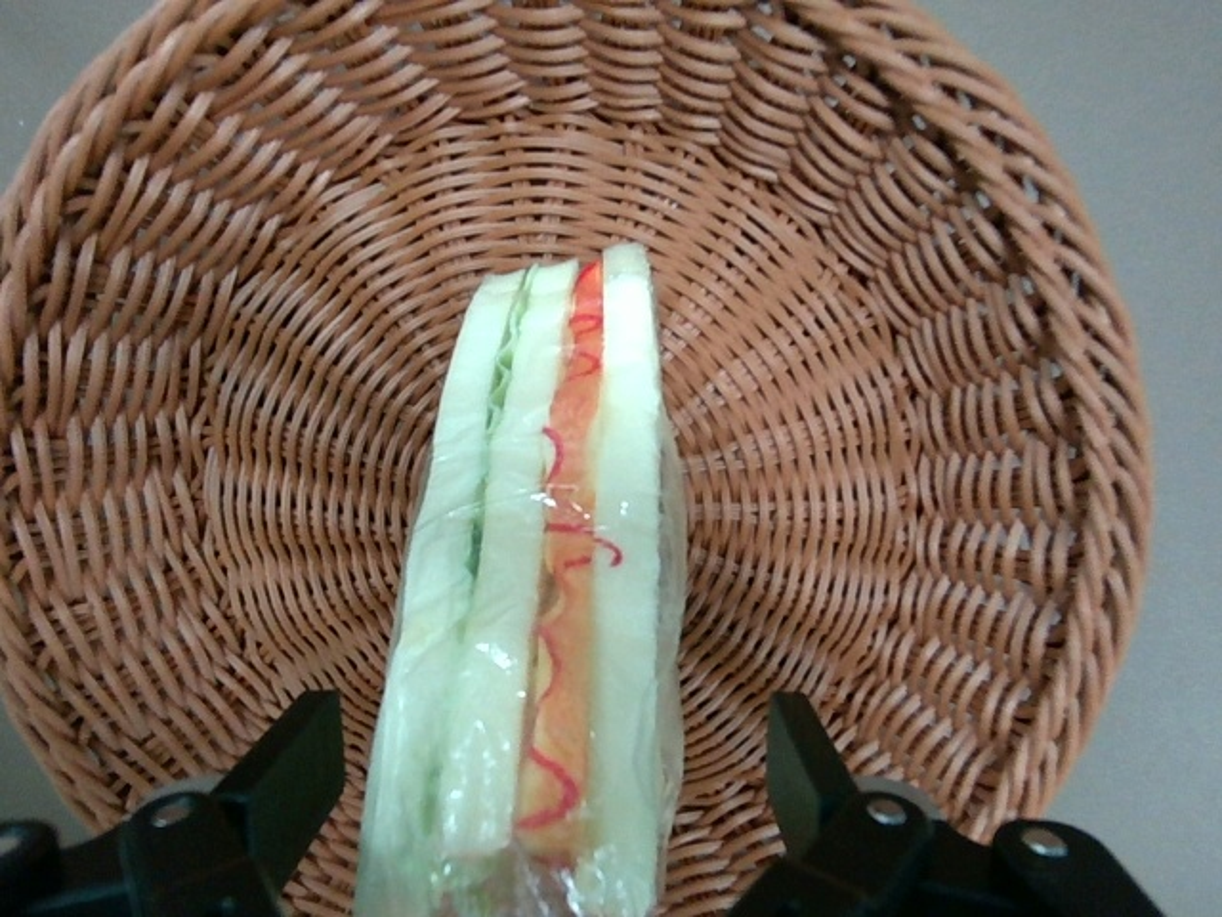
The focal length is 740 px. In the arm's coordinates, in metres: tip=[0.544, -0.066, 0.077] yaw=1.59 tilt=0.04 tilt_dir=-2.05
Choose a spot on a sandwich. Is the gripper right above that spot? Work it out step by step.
Sandwich: at (533, 631)
Spot straight below the gripper: (561, 705)
Gap right in the picture ≈ -0.001 m
Gap up in the picture ≈ 0.028 m
Picture right, in the arm's axes = (cos(yaw), sin(yaw)) = (cos(1.59), sin(1.59)) = (-0.019, 1.000)
Picture up, in the arm's axes = (-sin(yaw), cos(yaw)) = (-1.000, -0.019)
Move = gap right × picture right + gap up × picture up = -0.001 × (-0.019, 1.000) + 0.028 × (-1.000, -0.019) = (-0.028, -0.002) m
Target = tip + move = (0.544, -0.066) + (-0.028, -0.002) = (0.516, -0.068) m
Distance to move = √((-0.028)² + (-0.002)²) = 0.028 m
Lined up (within 0.02 m)? 0.028 ≥ 0.02, so no
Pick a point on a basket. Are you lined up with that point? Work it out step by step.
Basket: at (917, 346)
Spot straight below the gripper: (561, 705)
Gap right in the picture ≈ 0.094 m
Gap up in the picture ≈ 0.078 m
Picture right, in the arm's axes = (cos(yaw), sin(yaw)) = (cos(1.59), sin(1.59)) = (-0.019, 1.000)
Picture up, in the arm's axes = (-sin(yaw), cos(yaw)) = (-1.000, -0.019)
Move = gap right × picture right + gap up × picture up = 0.094 × (-0.019, 1.000) + 0.078 × (-1.000, -0.019) = (-0.080, 0.093) m
Target = tip + move = (0.544, -0.066) + (-0.080, 0.093) = (0.464, 0.027) m
Distance to move = √((-0.080)² + 0.093²) = 0.123 m
Lined up (within 0.02 m)? 0.123 ≥ 0.02, so no
